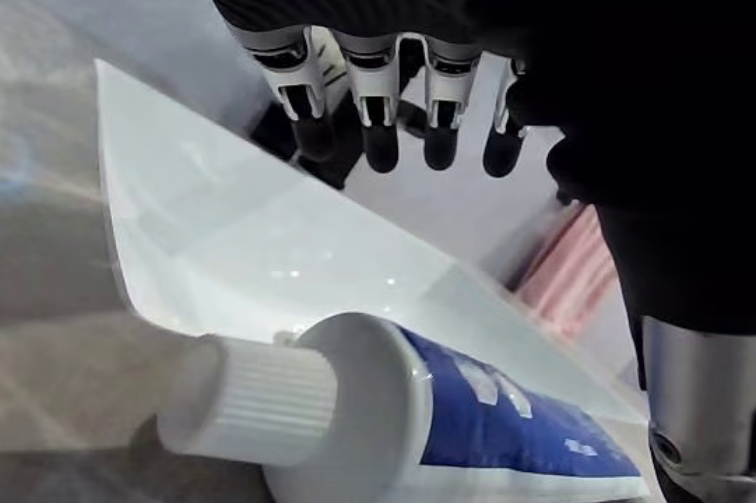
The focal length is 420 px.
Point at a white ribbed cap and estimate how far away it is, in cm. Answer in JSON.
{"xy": [249, 401], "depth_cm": 8.1}
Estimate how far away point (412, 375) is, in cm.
9.5
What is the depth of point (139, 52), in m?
0.339
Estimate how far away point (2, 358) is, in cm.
7.2
